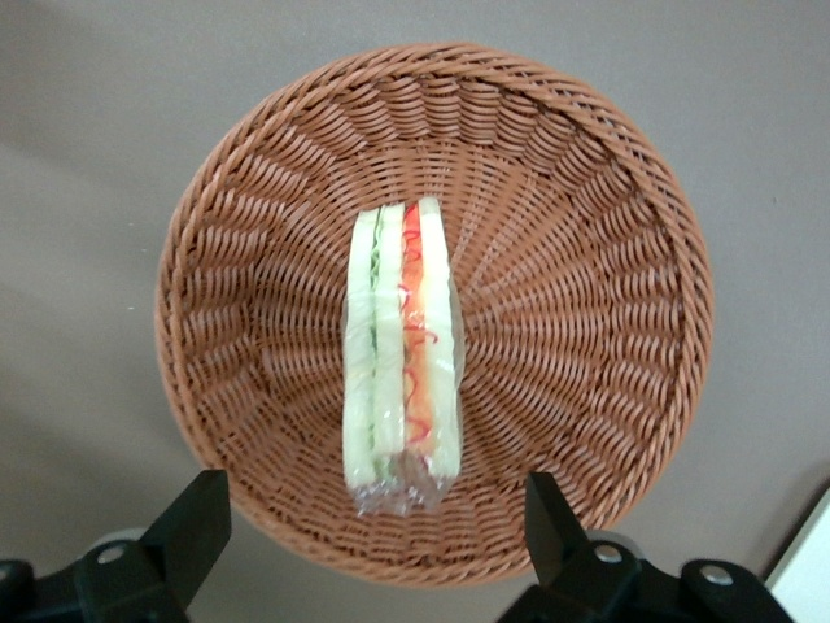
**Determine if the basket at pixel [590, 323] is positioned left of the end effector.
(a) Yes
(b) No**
b

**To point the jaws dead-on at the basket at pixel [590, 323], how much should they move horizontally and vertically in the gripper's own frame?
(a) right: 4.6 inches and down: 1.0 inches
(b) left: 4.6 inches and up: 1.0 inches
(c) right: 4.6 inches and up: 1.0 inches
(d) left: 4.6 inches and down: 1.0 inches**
c

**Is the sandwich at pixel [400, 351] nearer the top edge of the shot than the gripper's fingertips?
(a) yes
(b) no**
a

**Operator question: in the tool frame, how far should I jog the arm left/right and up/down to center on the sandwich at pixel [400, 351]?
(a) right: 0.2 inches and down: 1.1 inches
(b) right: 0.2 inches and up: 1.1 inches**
b

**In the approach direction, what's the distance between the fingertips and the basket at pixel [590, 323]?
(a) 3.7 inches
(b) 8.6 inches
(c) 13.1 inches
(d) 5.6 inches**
d

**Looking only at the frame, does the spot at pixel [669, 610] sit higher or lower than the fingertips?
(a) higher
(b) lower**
b

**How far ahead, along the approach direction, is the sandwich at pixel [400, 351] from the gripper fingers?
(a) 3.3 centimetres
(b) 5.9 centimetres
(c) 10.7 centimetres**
b

